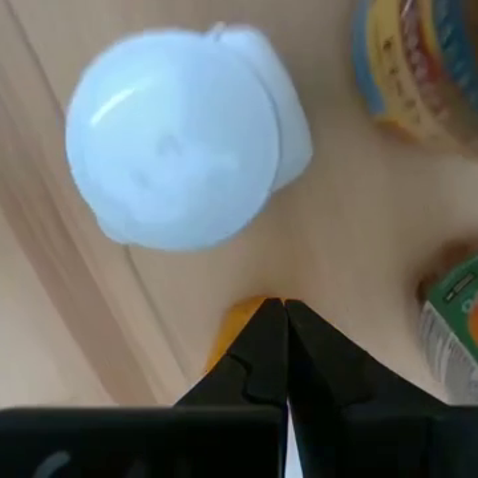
the white cap seen at (174, 153) observed depth: 3.0 in
the white cap seen at (174, 153) grip opening: 1.5 in
